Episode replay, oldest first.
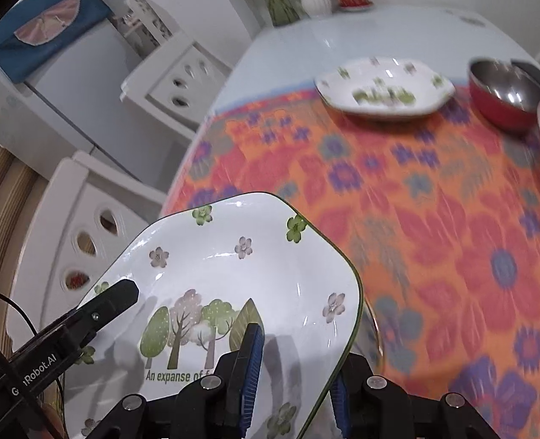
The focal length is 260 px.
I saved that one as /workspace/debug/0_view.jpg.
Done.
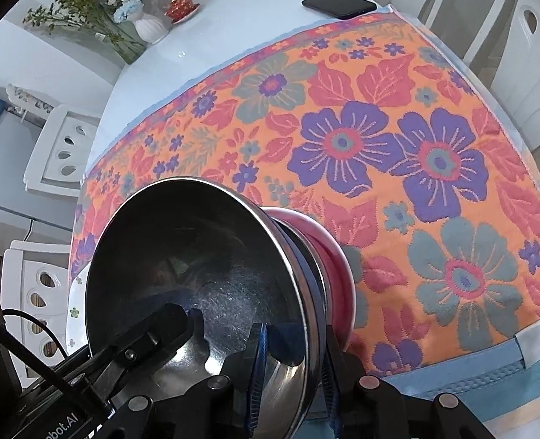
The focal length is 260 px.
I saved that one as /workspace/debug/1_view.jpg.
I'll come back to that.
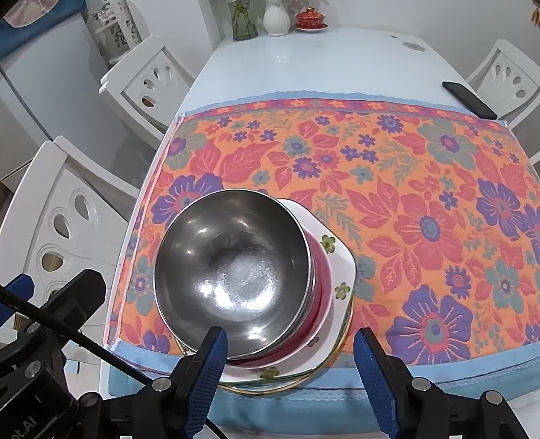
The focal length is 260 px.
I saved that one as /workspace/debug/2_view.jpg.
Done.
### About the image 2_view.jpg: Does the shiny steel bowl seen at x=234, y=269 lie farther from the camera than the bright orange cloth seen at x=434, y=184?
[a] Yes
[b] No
b

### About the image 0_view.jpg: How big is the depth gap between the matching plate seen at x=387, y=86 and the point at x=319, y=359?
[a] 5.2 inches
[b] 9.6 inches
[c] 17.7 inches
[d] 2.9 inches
b

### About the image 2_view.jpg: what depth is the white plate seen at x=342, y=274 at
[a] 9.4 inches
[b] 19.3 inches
a

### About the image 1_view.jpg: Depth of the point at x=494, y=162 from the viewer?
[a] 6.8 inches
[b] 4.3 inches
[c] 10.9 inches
a

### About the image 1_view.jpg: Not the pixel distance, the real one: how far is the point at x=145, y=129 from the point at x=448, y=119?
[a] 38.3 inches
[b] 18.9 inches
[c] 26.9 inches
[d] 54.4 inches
b

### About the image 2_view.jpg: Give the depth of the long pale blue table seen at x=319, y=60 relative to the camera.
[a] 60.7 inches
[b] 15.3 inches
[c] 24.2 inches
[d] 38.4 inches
c

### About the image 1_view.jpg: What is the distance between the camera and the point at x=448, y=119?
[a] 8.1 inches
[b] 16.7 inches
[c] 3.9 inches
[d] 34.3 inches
a

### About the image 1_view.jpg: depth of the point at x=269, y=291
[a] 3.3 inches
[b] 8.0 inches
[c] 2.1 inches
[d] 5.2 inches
d

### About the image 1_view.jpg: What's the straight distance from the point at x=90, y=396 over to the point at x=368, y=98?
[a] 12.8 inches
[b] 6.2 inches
a

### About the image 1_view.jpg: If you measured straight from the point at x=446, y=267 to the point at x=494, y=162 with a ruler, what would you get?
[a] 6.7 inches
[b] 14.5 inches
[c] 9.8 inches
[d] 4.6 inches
d

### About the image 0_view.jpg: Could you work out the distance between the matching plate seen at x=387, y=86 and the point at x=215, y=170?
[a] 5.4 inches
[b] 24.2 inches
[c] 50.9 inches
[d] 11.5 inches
d

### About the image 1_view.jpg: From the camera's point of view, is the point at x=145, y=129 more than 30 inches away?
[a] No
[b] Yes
a

